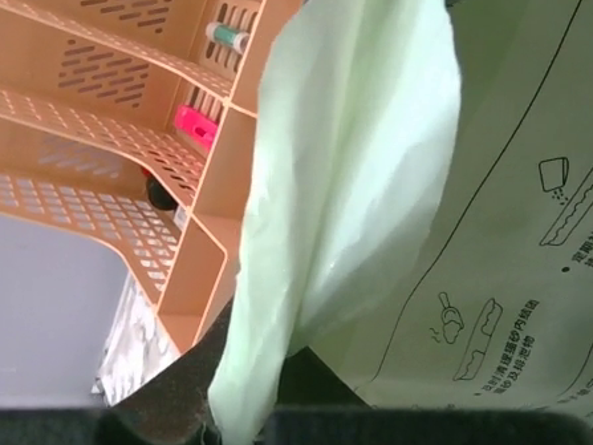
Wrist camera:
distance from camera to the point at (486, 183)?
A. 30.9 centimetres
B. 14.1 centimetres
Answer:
B
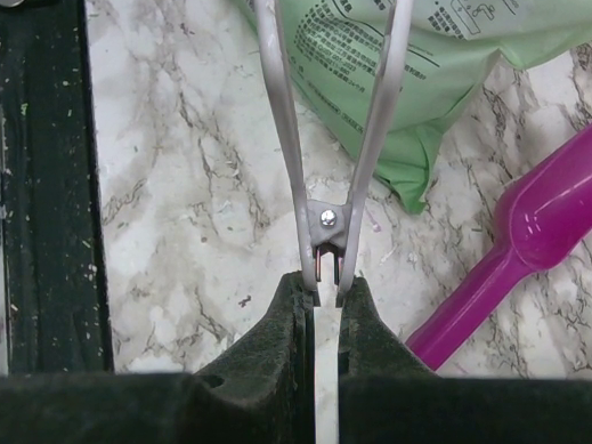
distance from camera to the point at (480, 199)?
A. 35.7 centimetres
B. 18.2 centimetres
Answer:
A
